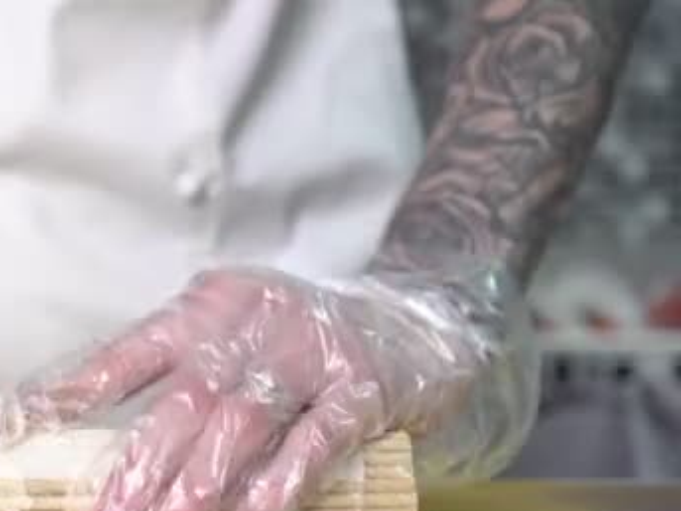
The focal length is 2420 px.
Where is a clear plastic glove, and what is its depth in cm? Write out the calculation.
Pixel: (278, 394)
Opposite edges: (36, 422), (505, 339)
Size in the image = √((505 − 36)² + (422 − 339)²) = 476 px
Actual size ≈ 14.6 cm
Depth = focal length × actual size ÷ size in the image = 2420 × 14.6 ÷ 476 = 74.2 cm
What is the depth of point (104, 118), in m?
0.936
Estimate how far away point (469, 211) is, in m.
0.934
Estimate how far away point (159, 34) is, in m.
0.946
